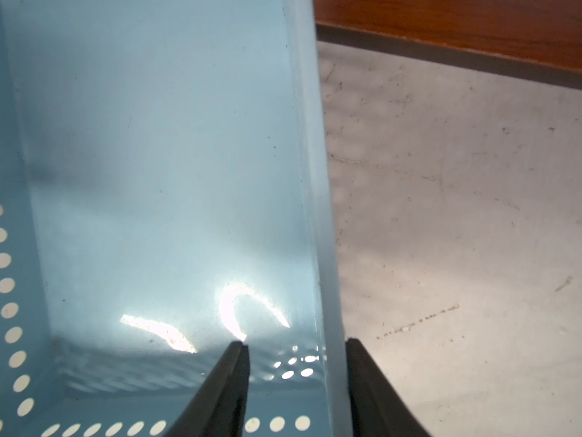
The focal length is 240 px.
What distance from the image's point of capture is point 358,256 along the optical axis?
6.23 inches

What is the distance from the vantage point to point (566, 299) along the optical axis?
0.149 m

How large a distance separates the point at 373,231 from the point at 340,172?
4.1cm

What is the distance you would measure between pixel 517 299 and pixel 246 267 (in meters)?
0.171

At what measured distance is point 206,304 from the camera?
0.546ft

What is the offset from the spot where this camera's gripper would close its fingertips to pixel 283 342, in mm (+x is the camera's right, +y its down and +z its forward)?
(-6, 28, 68)

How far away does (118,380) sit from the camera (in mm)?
177

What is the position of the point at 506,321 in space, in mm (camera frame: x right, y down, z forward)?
(135, 60, 153)

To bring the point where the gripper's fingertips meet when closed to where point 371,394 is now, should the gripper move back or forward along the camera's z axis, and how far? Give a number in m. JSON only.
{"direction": "back", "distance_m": 0.030}

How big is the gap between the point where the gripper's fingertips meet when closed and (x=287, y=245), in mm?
72

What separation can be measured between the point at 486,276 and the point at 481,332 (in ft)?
0.110

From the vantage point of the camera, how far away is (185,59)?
156 millimetres

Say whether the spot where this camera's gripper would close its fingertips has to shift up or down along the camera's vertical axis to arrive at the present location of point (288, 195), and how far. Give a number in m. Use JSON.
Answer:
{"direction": "up", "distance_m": 0.063}

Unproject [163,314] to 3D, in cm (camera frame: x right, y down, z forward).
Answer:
(-8.7, 6.1, 17.0)

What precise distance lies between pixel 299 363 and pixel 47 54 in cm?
25.7

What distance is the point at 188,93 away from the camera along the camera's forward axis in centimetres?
15.7

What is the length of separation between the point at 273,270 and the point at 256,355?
5.6 centimetres

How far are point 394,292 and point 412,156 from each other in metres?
0.081

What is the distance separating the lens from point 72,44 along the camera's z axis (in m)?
0.161

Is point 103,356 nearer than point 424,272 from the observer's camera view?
No

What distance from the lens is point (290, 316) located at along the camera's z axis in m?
0.163

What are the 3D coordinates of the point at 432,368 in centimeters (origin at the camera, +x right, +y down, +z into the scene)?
(9.1, 9.0, 15.9)

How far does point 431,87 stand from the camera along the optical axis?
14.8 centimetres

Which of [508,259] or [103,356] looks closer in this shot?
[508,259]

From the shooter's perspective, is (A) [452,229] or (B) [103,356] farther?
(B) [103,356]
